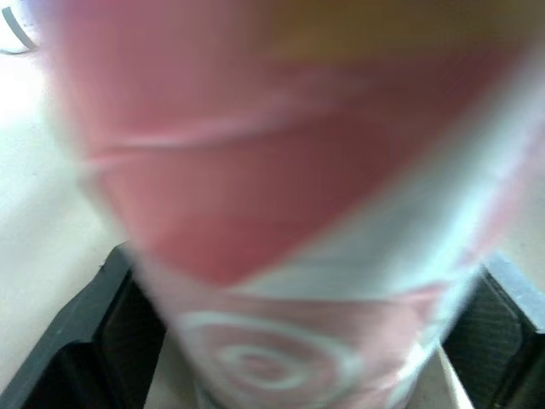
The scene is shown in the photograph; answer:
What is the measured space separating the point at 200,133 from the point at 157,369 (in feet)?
0.184

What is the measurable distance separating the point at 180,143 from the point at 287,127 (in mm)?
24

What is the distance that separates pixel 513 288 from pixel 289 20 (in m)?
0.068

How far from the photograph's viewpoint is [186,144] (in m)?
0.070

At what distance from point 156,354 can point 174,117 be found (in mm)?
54

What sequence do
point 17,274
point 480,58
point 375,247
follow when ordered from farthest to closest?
1. point 17,274
2. point 480,58
3. point 375,247

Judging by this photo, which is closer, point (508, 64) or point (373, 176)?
point (373, 176)

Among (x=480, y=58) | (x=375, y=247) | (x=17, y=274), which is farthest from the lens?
(x=17, y=274)

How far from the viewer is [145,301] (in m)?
0.069

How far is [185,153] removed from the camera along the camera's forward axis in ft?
0.224

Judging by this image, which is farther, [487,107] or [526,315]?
[487,107]

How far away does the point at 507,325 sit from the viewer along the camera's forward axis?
59 mm

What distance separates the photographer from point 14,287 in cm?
10.6

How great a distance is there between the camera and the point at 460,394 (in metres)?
0.077

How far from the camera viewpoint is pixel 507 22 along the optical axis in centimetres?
7.4

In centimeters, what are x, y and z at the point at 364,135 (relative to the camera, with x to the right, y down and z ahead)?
(1.6, -1.2, 6.2)

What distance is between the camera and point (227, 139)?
0.067 metres

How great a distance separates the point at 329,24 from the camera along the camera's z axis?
6.7 centimetres

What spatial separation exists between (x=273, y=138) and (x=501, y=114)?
0.079 meters

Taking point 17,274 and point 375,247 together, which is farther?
point 17,274

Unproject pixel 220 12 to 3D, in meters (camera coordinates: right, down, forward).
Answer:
(-0.012, -0.041, 0.072)

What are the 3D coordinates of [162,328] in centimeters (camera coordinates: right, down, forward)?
(-2.6, 2.9, 7.5)
